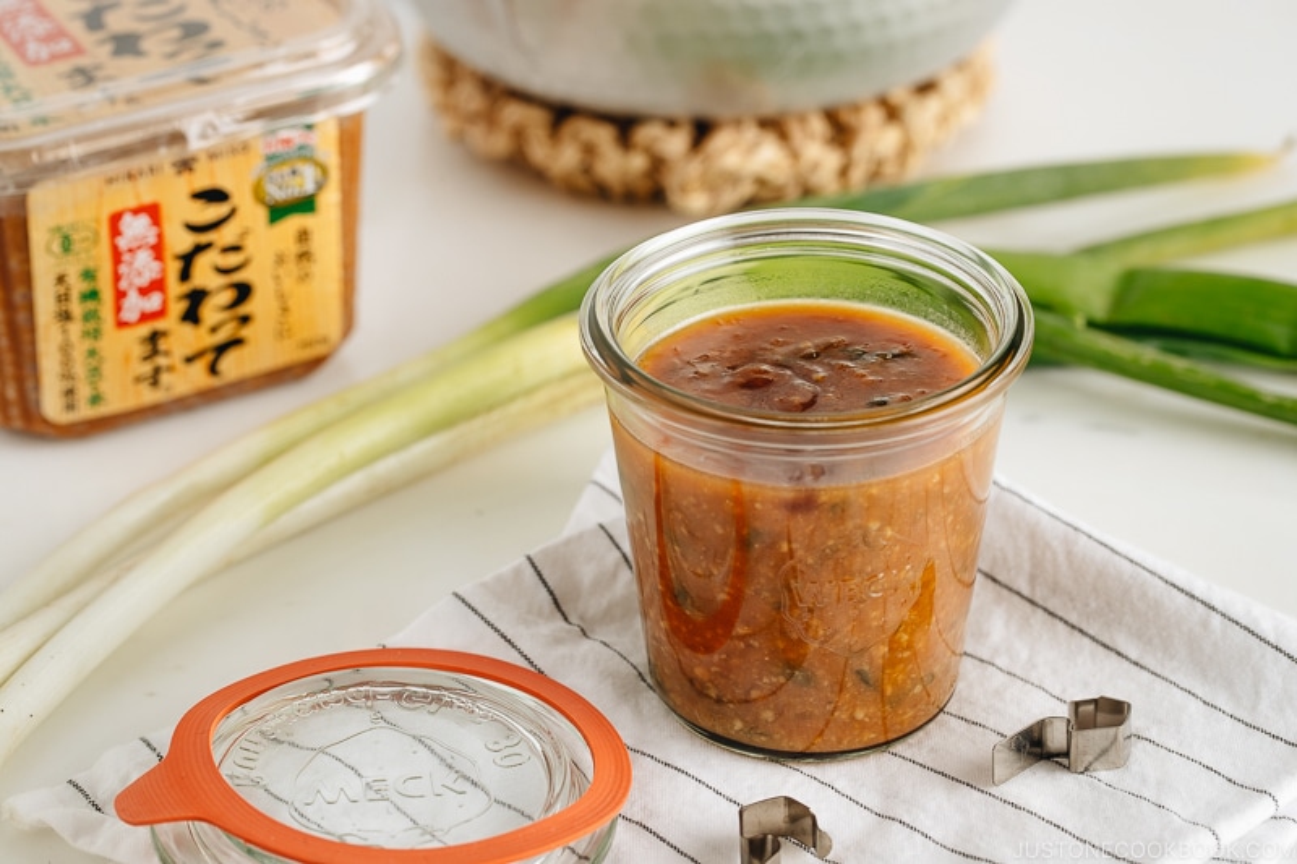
Check the length of the glass jar rim. (Unit: cm)
9.0 centimetres

How wide is the glass jar near x=804, y=496 where the fingers would close on it (cm)?
7.2 centimetres

Give your best guess for how wide the brown miso sauce near x=804, y=545 is. (Unit: cm)
6.8 centimetres

